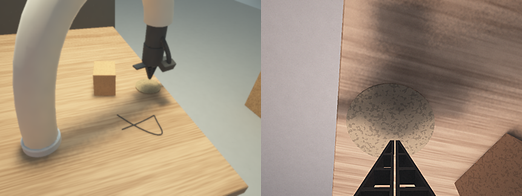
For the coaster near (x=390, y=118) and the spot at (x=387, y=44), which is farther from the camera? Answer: the coaster near (x=390, y=118)
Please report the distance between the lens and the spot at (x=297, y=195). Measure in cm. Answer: about 148.6 cm
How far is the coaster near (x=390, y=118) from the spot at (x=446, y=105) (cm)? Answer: about 5.6 cm
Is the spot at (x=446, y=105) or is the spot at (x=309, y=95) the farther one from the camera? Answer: the spot at (x=309, y=95)
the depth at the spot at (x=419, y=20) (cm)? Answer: about 9.4 cm
